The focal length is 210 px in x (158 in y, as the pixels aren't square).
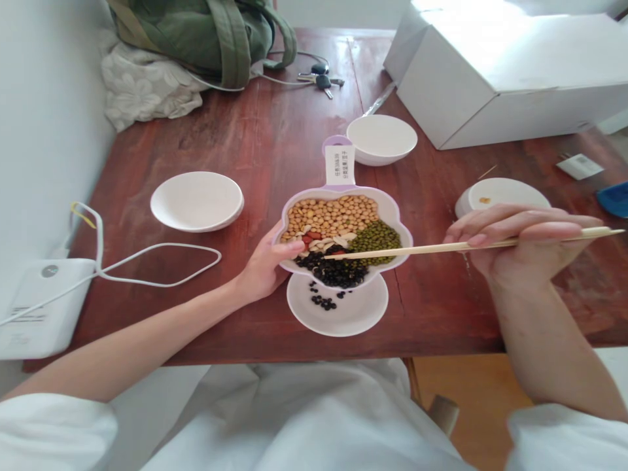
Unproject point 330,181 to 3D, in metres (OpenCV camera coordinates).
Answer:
(0.016, -0.071, 0.206)

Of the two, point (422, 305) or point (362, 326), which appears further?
point (422, 305)

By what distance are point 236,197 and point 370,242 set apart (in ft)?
0.622

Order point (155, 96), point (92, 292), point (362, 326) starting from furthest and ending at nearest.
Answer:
1. point (155, 96)
2. point (92, 292)
3. point (362, 326)

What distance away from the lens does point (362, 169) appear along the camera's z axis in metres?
0.382

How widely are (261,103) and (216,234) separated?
38.0cm

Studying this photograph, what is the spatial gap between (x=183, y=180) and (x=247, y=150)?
163 millimetres

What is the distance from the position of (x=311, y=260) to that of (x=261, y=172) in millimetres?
240

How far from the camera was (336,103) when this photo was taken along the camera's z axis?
435 millimetres

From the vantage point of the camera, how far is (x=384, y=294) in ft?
0.824

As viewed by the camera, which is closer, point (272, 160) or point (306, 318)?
point (306, 318)

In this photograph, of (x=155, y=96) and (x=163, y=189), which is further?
(x=155, y=96)

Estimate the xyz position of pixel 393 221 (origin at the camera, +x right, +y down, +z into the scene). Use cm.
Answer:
(8.5, -2.0, 22.6)

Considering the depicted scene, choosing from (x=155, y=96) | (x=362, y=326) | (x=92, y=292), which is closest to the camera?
(x=362, y=326)

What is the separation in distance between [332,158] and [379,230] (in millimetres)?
113

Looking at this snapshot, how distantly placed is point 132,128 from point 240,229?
35.1cm

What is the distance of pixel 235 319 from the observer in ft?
0.925

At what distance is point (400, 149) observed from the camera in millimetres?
335

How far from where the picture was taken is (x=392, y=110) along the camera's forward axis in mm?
438

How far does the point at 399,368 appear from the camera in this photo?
0.433m

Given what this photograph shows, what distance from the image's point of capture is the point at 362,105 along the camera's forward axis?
1.449ft

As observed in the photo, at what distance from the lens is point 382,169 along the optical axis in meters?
0.386

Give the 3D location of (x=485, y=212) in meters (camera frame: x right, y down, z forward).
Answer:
(0.147, -0.027, 0.184)
